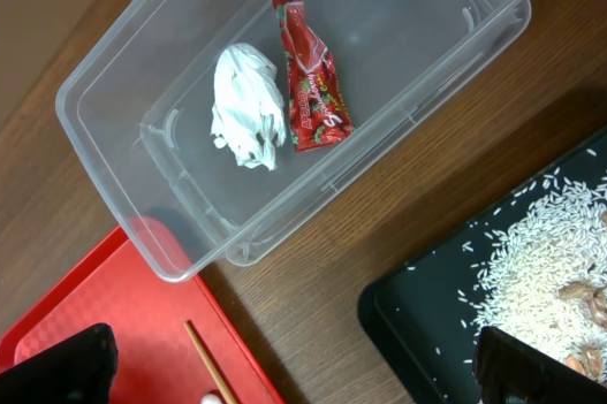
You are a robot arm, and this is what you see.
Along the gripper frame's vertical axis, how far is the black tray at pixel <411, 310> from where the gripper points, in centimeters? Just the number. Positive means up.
-13
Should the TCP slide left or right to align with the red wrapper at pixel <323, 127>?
right
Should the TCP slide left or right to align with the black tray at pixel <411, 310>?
right
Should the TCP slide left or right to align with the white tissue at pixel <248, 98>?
left
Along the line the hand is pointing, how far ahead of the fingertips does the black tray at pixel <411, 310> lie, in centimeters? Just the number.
17
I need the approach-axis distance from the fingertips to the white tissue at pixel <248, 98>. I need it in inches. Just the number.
10
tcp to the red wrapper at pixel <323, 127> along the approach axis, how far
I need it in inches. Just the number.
9
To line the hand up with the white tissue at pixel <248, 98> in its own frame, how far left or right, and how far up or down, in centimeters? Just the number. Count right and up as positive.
(-4, 2)
